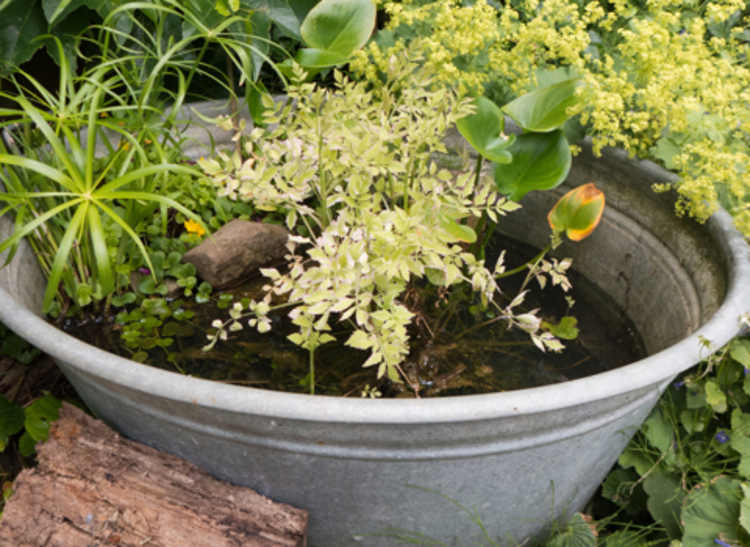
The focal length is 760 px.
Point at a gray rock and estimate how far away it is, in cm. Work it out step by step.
Position in the image: (238, 252)
Edge pixels: (196, 268), (288, 233)
Apparent size = √((288 − 196)² + (268 − 233)²) = 98 px
Actual size ≈ 12.7 cm
Distance from the camera = focal length × actual size / apparent size = 760 × 12.7 / 98 = 98.5 cm
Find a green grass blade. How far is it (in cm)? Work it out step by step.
Position in the image: (63, 255)
Edge pixels: (42, 311), (83, 203)
Apparent size = √((83 − 42)² + (311 − 203)²) = 116 px
Actual size ≈ 11.1 cm
Distance from the camera = focal length × actual size / apparent size = 760 × 11.1 / 116 = 72.7 cm
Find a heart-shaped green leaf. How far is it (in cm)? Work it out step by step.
Position in the image: (544, 107)
Edge pixels: (514, 119), (582, 85)
Apparent size = √((582 − 514)² + (119 − 85)²) = 76 px
Actual size ≈ 8.4 cm
Distance from the camera = focal length × actual size / apparent size = 760 × 8.4 / 76 = 84.0 cm
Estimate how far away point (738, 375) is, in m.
0.830
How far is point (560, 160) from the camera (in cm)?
85.4
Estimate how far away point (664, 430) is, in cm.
86.5
